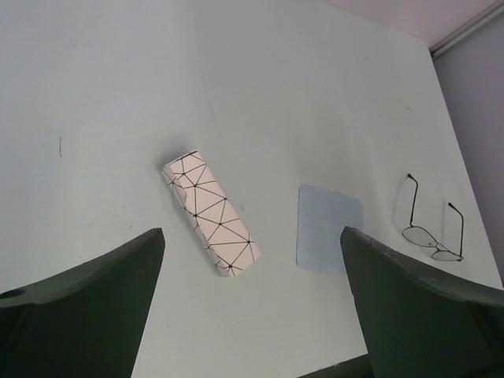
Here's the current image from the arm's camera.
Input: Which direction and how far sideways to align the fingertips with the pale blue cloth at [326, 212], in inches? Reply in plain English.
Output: The TCP must translate sideways to align with the pale blue cloth at [326, 212], by 4.8 inches to the right.
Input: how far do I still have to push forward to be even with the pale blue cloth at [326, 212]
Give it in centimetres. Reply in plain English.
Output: The axial distance from the jaws to the pale blue cloth at [326, 212] is 21.8 centimetres.
